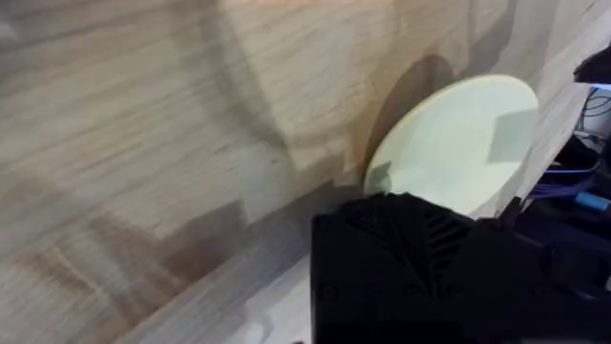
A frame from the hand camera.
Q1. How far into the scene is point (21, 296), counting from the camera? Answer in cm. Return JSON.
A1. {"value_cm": 9.1}

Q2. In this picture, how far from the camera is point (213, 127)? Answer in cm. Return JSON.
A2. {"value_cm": 11.3}

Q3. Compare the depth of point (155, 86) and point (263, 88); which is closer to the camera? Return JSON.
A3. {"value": "point (155, 86)"}

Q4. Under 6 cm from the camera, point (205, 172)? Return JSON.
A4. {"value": false}

